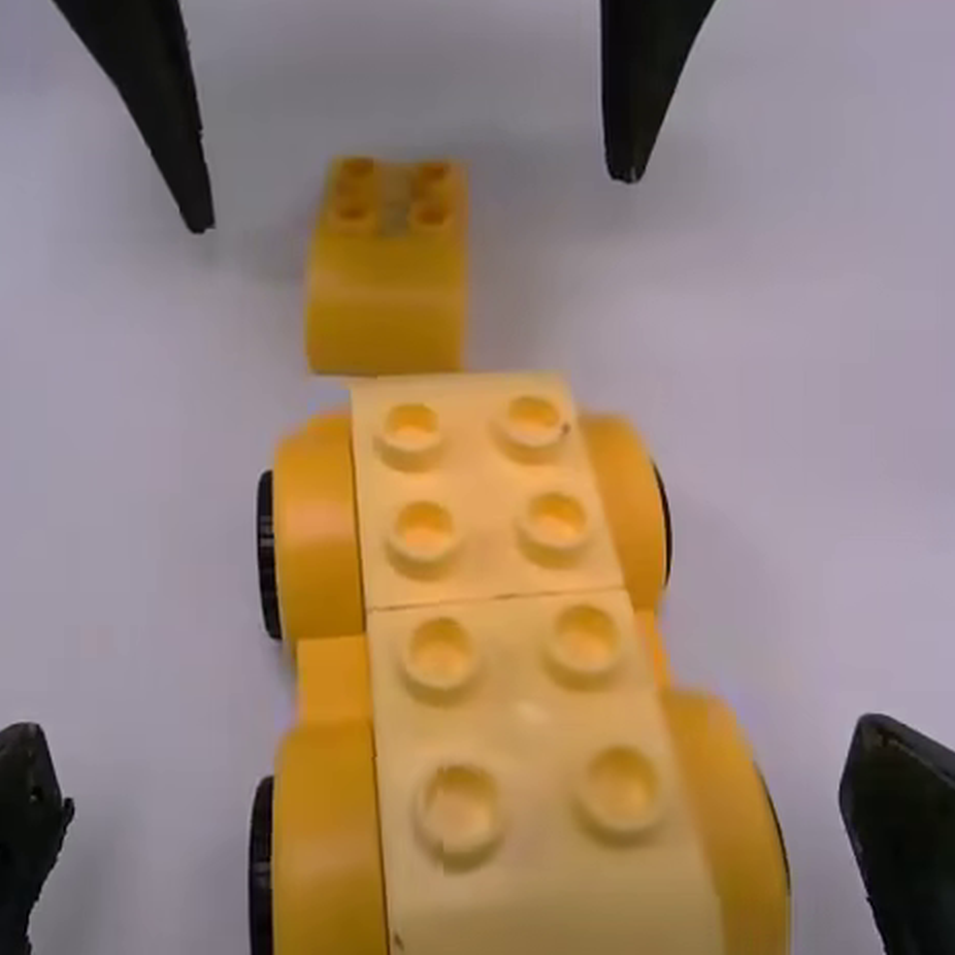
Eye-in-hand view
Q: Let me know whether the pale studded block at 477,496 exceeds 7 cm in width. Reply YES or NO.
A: NO
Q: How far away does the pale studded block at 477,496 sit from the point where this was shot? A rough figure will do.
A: 11 cm
